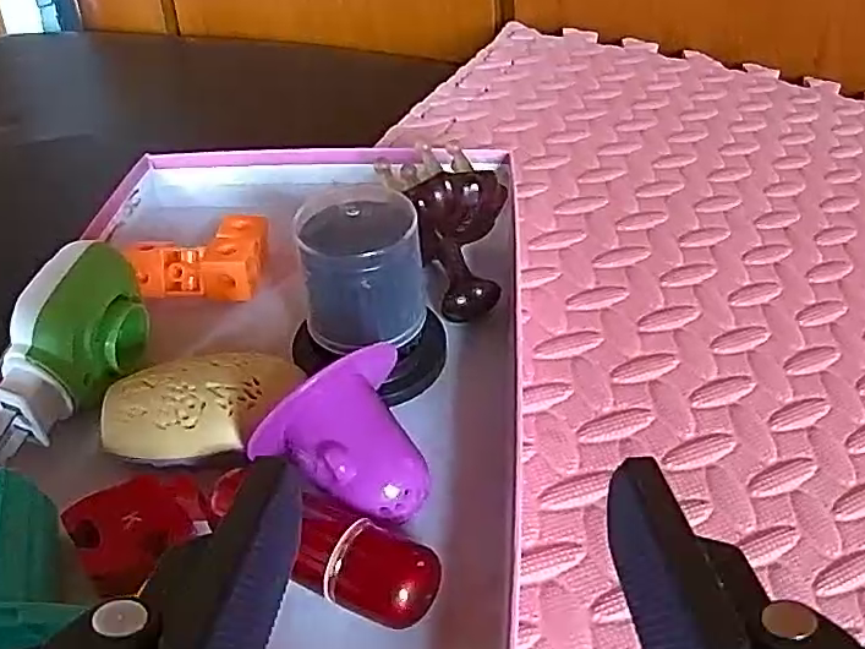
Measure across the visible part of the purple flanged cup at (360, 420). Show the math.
True size ~ 4.7 cm
Opposite edges: (326, 491), (396, 349)
Size in the image = sqrt((396 - 326)**2 + (491 - 349)**2) = 158 px
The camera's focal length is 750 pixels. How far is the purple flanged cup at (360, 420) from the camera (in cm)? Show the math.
Distance from the camera = focal length * true size / size in the image = 750 * 4.7 / 158 = 22.3 cm
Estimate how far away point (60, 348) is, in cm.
23.2
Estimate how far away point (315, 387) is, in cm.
20.7
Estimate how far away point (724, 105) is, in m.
0.445
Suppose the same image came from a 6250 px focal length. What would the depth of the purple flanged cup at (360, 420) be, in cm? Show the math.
Distance from the camera = focal length * true size / size in the image = 6250 * 4.7 / 158 = 185.9 cm
